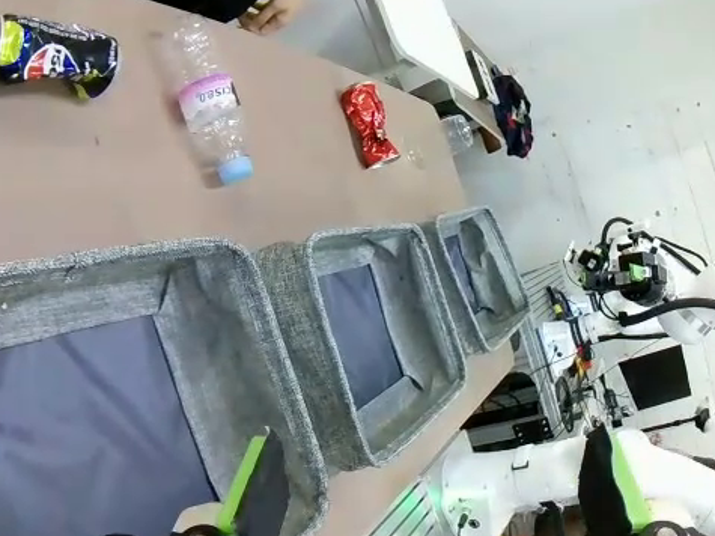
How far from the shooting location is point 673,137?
3.062 m

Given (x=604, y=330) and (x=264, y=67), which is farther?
(x=604, y=330)

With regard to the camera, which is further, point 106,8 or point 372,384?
point 372,384

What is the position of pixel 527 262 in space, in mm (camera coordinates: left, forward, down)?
(-1157, 3604, -43)

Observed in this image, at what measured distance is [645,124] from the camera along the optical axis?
10.304ft

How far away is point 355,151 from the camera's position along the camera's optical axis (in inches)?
30.93

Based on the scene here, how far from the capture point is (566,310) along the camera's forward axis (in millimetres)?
2203

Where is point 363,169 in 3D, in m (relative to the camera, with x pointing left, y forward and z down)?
(-0.008, 0.787, -0.144)

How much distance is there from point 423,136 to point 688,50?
9.828 ft

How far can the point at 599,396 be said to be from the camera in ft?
8.109

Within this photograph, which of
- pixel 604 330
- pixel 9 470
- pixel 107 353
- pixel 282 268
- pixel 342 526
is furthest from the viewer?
pixel 604 330

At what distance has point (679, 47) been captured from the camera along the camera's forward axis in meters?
2.948

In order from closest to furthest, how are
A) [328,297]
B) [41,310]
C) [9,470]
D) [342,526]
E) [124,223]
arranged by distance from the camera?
[9,470] → [41,310] → [124,223] → [342,526] → [328,297]

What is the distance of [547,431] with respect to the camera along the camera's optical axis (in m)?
1.978

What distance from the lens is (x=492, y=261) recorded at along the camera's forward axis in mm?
996

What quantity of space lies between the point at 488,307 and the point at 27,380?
0.855 m

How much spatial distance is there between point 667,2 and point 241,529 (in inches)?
155.56

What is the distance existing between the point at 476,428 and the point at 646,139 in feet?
7.529

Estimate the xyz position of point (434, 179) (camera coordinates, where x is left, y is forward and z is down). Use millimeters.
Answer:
(-144, 1022, -168)

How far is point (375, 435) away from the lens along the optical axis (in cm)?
58.9

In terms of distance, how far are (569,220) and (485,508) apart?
113.58 inches

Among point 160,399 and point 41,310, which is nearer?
point 41,310

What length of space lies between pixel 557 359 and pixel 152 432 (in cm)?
184.0
